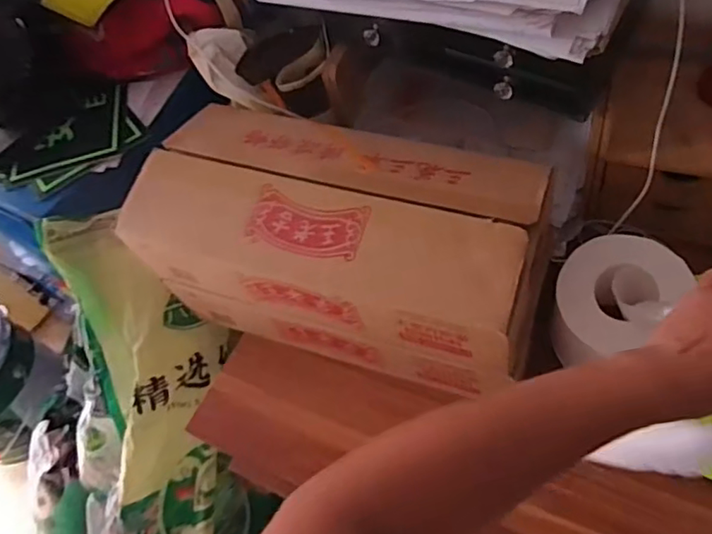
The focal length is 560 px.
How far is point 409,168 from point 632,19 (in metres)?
0.307

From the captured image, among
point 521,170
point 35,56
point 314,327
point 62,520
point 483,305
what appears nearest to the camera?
point 483,305

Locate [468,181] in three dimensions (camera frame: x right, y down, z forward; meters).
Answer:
(0.106, -0.081, 0.513)

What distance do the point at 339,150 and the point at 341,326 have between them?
174 millimetres

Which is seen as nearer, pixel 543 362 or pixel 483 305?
pixel 483 305

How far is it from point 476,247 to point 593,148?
211 mm

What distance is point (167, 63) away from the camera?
73.8cm

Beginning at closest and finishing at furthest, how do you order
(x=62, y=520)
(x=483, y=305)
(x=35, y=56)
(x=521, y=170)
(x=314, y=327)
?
(x=483, y=305), (x=521, y=170), (x=314, y=327), (x=35, y=56), (x=62, y=520)

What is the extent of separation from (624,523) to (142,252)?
54.0 cm

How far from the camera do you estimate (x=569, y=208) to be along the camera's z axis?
634 millimetres

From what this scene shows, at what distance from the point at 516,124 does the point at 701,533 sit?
0.486 meters

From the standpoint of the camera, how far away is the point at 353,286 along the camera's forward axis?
0.510 meters

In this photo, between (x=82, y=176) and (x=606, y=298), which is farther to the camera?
(x=82, y=176)

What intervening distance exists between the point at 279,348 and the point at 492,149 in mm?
357

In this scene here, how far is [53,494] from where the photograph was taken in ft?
3.687

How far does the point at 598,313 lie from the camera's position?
531mm

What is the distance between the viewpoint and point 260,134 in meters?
0.609

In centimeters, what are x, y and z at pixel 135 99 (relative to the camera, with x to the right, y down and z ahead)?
(-27.2, -21.6, 74.2)

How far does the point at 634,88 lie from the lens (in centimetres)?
58.9

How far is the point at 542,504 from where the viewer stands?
0.550 metres

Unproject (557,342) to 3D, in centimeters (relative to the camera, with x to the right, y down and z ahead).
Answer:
(22.6, 8.2, 61.5)

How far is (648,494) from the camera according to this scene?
52.7 centimetres

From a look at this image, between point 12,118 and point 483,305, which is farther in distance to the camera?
point 12,118
